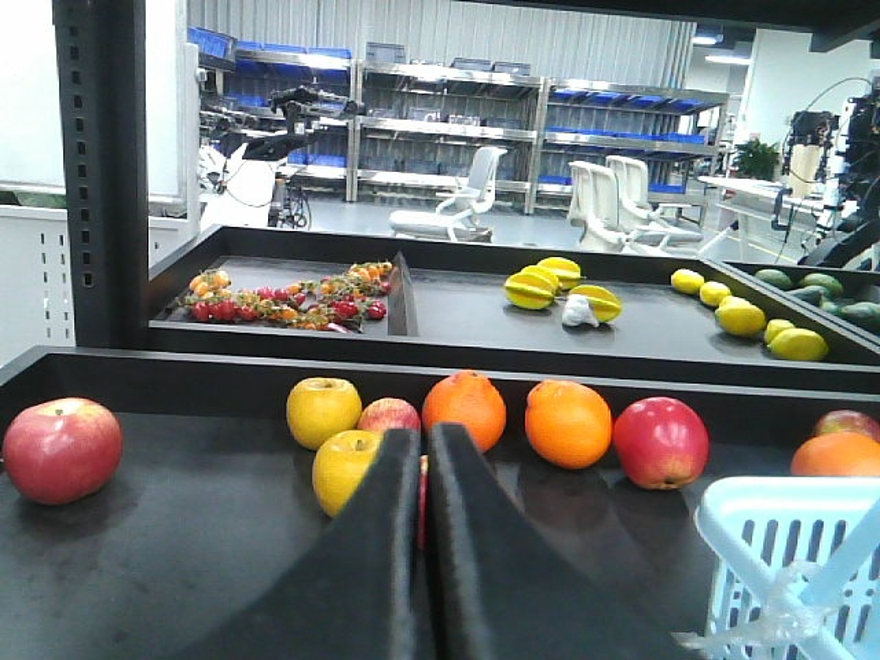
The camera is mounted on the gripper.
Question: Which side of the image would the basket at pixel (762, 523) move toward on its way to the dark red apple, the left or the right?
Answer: left

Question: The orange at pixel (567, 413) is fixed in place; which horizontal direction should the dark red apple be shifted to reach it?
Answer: right

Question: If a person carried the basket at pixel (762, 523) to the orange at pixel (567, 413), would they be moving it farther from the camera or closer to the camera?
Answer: farther

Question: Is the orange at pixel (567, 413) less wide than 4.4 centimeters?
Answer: no

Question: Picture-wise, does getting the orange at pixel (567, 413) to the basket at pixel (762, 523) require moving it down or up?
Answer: down

